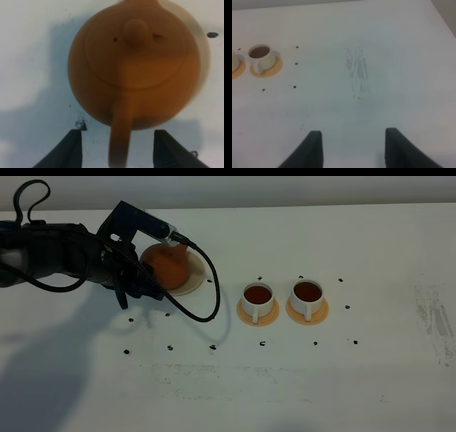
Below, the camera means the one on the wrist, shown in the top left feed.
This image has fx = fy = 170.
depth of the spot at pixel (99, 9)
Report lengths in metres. About 0.167m.
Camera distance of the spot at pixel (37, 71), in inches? Around 6.6in.
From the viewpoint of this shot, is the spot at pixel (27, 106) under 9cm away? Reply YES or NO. NO
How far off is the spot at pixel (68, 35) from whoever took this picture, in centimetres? Somewhere near 16.9cm.
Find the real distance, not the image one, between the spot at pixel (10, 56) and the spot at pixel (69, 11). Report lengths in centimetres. approx 7.4cm
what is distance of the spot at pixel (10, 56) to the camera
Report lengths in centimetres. I'd estimate 17.4cm.
